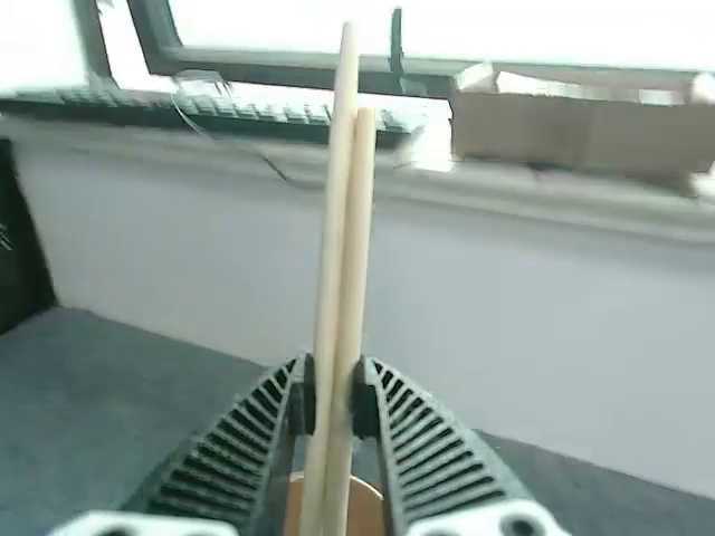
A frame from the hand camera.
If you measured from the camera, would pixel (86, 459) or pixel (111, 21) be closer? Pixel (86, 459)
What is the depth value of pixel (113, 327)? About 26.1 inches
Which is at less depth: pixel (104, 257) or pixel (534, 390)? Pixel (534, 390)
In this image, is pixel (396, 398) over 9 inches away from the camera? Nope
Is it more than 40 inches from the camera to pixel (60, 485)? Nope
